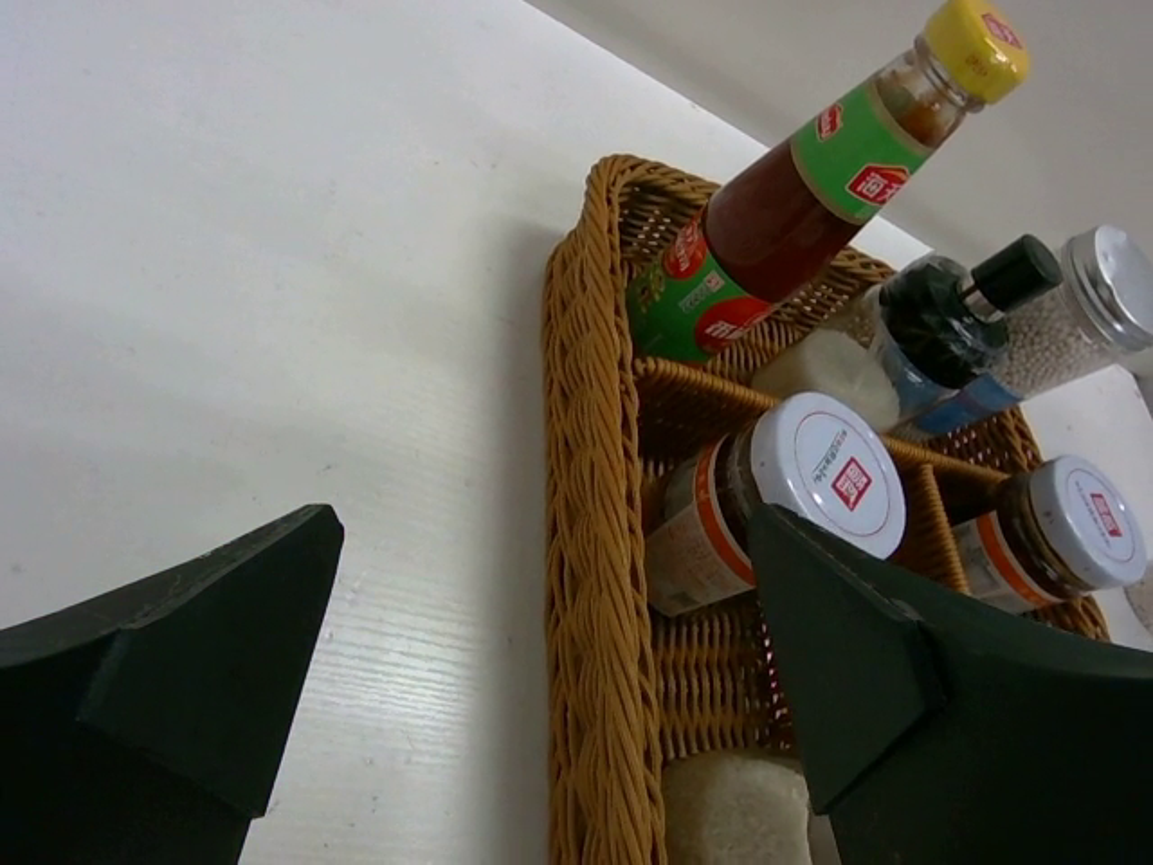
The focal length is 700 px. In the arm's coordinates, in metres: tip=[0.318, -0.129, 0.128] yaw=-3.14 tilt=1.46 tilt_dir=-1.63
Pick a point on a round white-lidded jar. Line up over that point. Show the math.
Round white-lidded jar: pixel (811, 458)
Going straight down, the gripper lands at: (376, 652)
Error right in the picture: about 0.104 m
Error up in the picture: about 0.051 m
Picture right, in the arm's axes = (cos(yaw), sin(yaw)) = (cos(-3.14), sin(-3.14)) = (-1.000, -0.002)
Picture up, in the arm's axes = (-sin(yaw), cos(yaw)) = (0.002, -1.000)
Move = error right * picture right + error up * picture up = 0.104 * (-1.000, -0.002) + 0.051 * (0.002, -1.000) = (-0.104, -0.051) m
Target = tip + move = (0.318, -0.129) + (-0.104, -0.051) = (0.214, -0.180) m
Length of the move = sqrt((-0.104)^2 + (-0.051)^2) = 0.116 m
Already lined up (within 0.02 m)? 0.116 >= 0.02, so no
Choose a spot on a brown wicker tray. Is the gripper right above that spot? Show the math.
Brown wicker tray: pixel (651, 689)
Going straight down, the gripper lands at: (376, 652)
Error right in the picture: about 0.068 m
Error up in the picture: about -0.016 m
Picture right, in the arm's axes = (cos(yaw), sin(yaw)) = (cos(-3.14), sin(-3.14)) = (-1.000, -0.002)
Picture up, in the arm's axes = (-sin(yaw), cos(yaw)) = (0.002, -1.000)
Move = error right * picture right + error up * picture up = 0.068 * (-1.000, -0.002) + (-0.016) * (0.002, -1.000) = (-0.068, 0.016) m
Target = tip + move = (0.318, -0.129) + (-0.068, 0.016) = (0.250, -0.113) m
Length of the move = sqrt((-0.068)^2 + 0.016^2) = 0.070 m
Lined up (within 0.02 m)? 0.070 >= 0.02, so no
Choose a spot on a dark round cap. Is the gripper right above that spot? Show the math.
Dark round cap: pixel (1022, 271)
Going straight down, the gripper lands at: (376, 652)
Error right in the picture: about 0.195 m
Error up in the picture: about 0.141 m
Picture right, in the arm's axes = (cos(yaw), sin(yaw)) = (cos(-3.14), sin(-3.14)) = (-1.000, -0.002)
Picture up, in the arm's axes = (-sin(yaw), cos(yaw)) = (0.002, -1.000)
Move = error right * picture right + error up * picture up = 0.195 * (-1.000, -0.002) + 0.141 * (0.002, -1.000) = (-0.195, -0.141) m
Target = tip + move = (0.318, -0.129) + (-0.195, -0.141) = (0.123, -0.270) m
Length of the move = sqrt((-0.195)^2 + (-0.141)^2) = 0.241 m
Lined up (within 0.02 m)? 0.241 >= 0.02, so no
